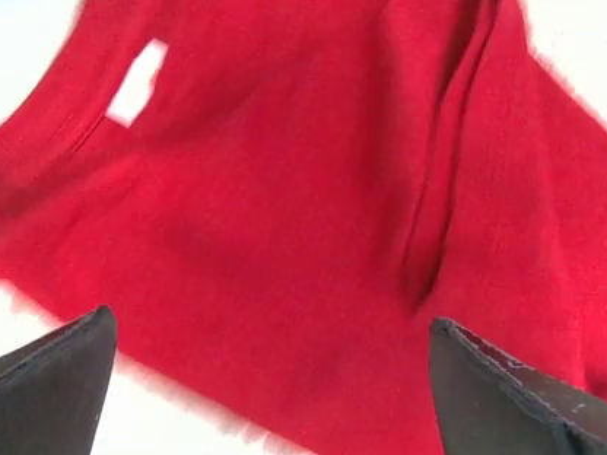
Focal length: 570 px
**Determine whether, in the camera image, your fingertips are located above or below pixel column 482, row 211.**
below

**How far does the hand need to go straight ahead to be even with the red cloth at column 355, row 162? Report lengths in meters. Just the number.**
0.11

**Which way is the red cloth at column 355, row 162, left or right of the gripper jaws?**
right

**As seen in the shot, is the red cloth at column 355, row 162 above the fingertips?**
yes

